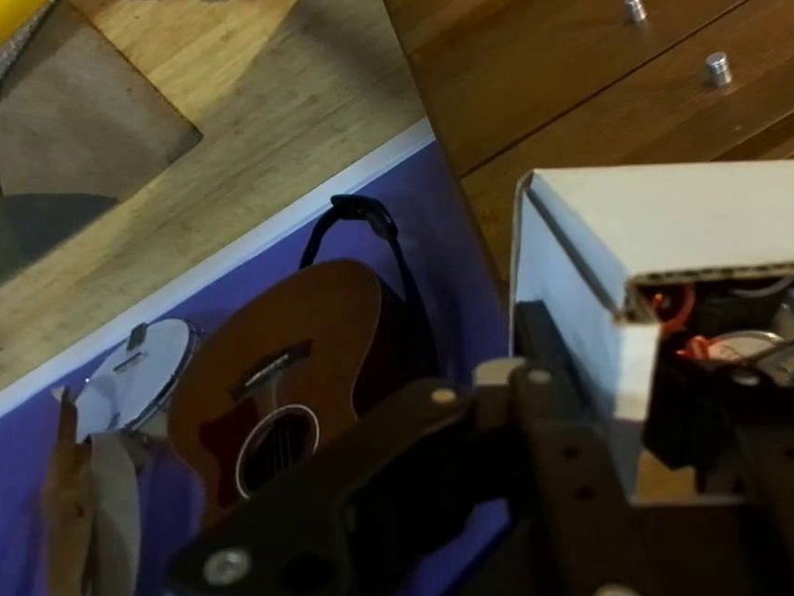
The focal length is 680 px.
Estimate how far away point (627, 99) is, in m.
0.469
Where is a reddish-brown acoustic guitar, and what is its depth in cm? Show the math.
Position in the image: (303, 361)
Opposite edges: (177, 451), (396, 296)
Apparent size = √((396 - 177)² + (451 - 296)²) = 268 px
Actual size ≈ 34.3 cm
Distance = focal length · actual size / apparent size = 680 · 34.3 / 268 = 87.0 cm
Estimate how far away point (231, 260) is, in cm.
152.8
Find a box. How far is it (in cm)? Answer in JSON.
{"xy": [623, 227], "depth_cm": 13.6}
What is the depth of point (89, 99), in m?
1.298
